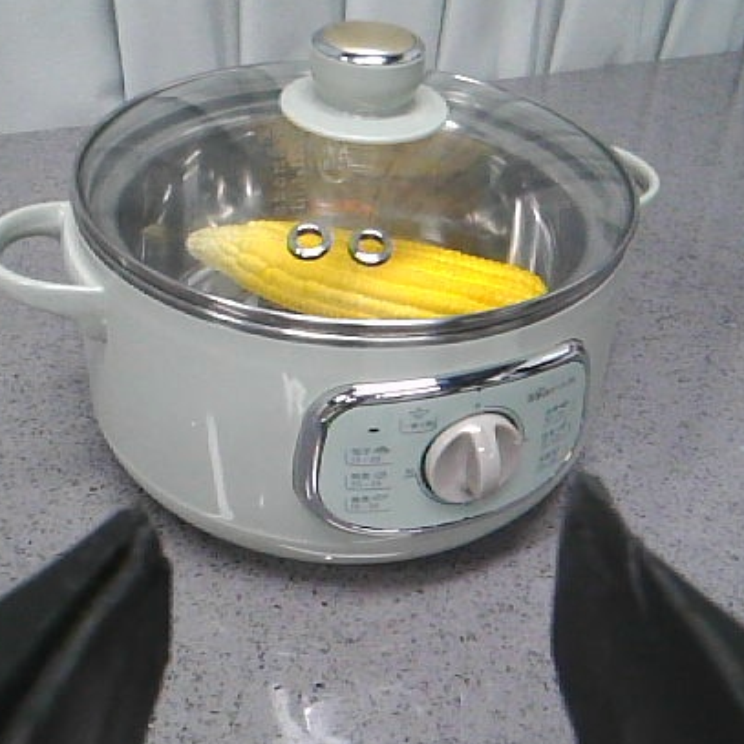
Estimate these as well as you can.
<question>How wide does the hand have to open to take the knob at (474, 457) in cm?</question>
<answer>4.0 cm</answer>
